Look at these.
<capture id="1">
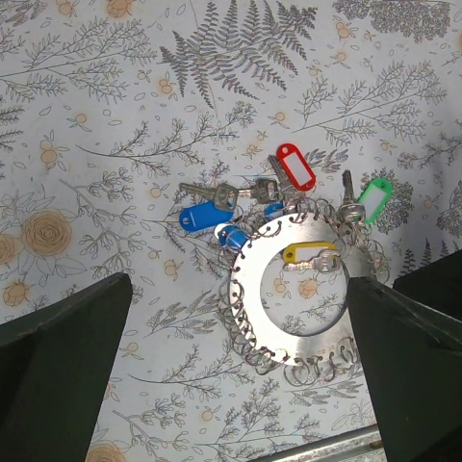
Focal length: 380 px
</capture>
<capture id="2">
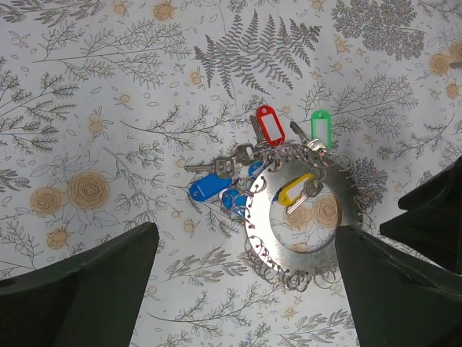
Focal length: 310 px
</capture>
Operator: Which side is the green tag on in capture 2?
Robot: right
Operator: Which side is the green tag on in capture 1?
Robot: right
